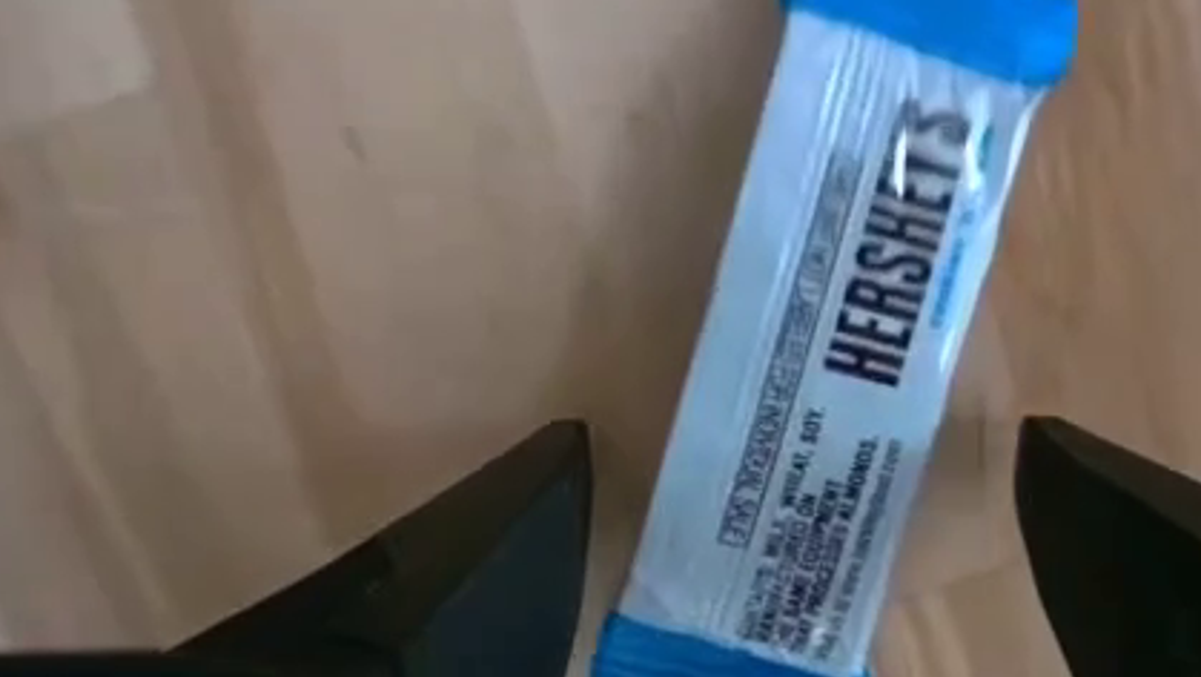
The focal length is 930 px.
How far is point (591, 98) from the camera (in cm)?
11.1
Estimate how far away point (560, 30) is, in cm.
11.0
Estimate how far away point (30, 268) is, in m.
0.114
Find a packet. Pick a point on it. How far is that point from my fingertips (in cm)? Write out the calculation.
Where the fingertips would meet: pixel (820, 457), depth ≈ 10.9 cm
Packet: pixel (924, 58), depth ≈ 9.7 cm
Forward = object depth - fingertip depth = 9.7 - 10.9 = -1.2 cm
Right of the fingertips ≈ 1.0 cm
Down from the fingertips ≈ -4.4 cm
Total distance = √(forward² + right² + down²) = √((-1.2)² + 1.0² + (-4.4)²) = 4.7 cm
